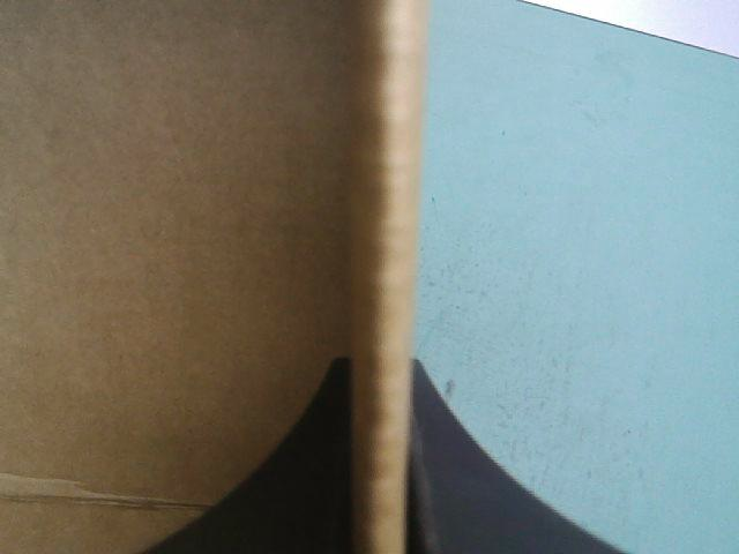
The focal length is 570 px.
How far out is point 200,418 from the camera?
0.526ft

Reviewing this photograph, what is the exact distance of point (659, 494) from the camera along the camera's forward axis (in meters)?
0.398

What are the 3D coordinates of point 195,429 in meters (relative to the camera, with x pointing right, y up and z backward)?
(-0.048, -0.050, -0.161)

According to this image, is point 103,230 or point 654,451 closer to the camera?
point 103,230

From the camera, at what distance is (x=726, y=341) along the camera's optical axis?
0.436 meters

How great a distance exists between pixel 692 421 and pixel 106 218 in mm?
422

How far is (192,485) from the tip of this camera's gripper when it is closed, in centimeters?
7.4

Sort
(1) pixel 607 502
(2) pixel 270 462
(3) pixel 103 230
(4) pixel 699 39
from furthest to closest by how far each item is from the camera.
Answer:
(4) pixel 699 39, (1) pixel 607 502, (3) pixel 103 230, (2) pixel 270 462

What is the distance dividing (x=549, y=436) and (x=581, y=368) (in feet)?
0.182

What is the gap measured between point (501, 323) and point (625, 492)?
0.139 meters

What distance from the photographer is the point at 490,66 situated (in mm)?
491

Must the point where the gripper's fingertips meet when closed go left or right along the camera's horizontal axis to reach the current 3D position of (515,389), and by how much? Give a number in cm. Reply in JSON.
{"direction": "right", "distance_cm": 10.5}

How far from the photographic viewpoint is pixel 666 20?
1.687 feet

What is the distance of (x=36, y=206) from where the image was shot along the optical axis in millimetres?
152

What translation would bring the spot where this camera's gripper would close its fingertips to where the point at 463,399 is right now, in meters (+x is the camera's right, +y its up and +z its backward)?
(0.066, -0.074, -0.283)

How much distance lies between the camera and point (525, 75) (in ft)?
1.612

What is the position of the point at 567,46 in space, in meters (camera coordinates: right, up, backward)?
(0.175, 0.179, -0.504)

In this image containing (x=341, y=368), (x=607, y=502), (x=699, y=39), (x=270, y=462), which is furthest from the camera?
(x=699, y=39)

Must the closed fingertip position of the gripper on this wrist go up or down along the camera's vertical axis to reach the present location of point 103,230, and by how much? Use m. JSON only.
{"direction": "up", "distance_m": 0.037}

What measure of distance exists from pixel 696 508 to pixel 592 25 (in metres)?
0.397

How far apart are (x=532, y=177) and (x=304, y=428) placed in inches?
16.13

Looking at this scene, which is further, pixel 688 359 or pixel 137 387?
pixel 688 359

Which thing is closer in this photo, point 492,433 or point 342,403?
point 342,403

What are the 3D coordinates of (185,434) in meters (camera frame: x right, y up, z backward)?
(-0.051, -0.052, -0.161)

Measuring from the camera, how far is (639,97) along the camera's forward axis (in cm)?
49.4

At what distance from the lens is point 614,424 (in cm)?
41.0

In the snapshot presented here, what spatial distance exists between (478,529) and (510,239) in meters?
0.397
